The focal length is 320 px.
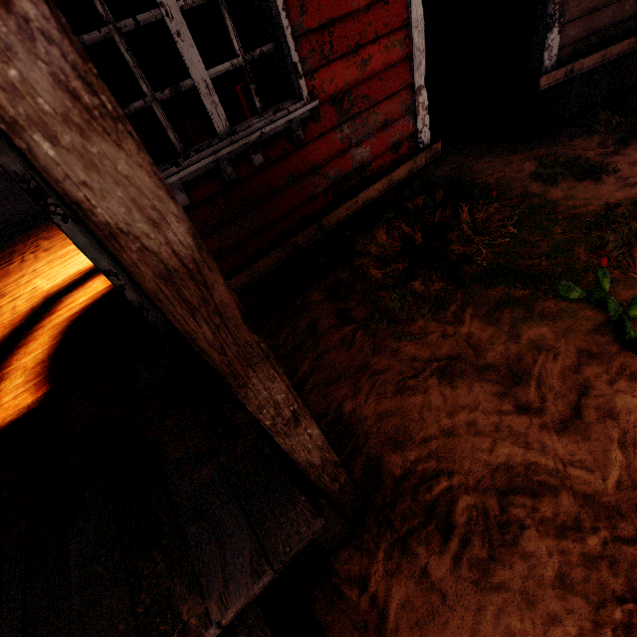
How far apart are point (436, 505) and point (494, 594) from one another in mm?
421

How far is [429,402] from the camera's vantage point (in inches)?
84.5

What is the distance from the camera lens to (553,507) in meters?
1.64

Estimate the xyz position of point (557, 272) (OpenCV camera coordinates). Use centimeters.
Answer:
(195, -38, 260)

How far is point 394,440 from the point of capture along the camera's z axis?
6.75ft

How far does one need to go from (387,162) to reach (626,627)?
3.50 m

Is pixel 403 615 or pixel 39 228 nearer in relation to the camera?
pixel 403 615

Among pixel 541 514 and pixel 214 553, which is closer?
pixel 214 553

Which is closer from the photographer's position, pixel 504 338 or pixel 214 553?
pixel 214 553

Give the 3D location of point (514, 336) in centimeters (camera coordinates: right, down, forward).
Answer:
(142, 13, 231)

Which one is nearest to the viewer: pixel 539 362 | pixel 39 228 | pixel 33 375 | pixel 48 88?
pixel 48 88

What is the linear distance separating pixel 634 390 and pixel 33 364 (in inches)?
169

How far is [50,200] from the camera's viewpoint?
177cm

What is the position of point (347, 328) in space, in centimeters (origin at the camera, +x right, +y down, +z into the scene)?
(26, 9, 282)

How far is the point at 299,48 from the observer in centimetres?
228

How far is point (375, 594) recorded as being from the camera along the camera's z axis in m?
1.64

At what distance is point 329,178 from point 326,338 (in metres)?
1.46

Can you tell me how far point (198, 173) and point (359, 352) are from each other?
1.79 meters

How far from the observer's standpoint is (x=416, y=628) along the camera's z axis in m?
1.55

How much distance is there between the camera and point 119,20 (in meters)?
7.16

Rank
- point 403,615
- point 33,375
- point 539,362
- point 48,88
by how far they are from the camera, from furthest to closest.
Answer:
point 33,375 → point 539,362 → point 403,615 → point 48,88

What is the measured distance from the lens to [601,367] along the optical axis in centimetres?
198

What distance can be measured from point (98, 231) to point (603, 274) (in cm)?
284
